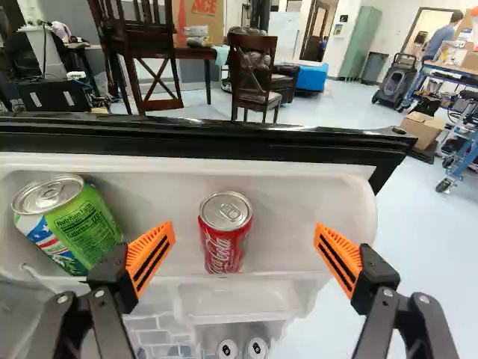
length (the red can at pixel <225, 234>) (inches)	3.8
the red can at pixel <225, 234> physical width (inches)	1.8
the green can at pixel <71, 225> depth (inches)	6.0
